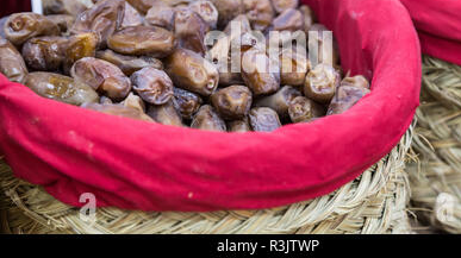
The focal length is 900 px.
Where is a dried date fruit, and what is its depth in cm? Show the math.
Pixel: (61, 88)
Edges: (26, 79), (98, 99)
Size in pixels = √((98 − 26)² + (99 − 79)²) = 75 px
True size ≈ 4.0 cm
Depth = focal length × true size / size in pixels = 900 × 4.0 / 75 = 48.0 cm
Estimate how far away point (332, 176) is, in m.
0.46
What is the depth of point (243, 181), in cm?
44.2
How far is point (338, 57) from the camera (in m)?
0.59
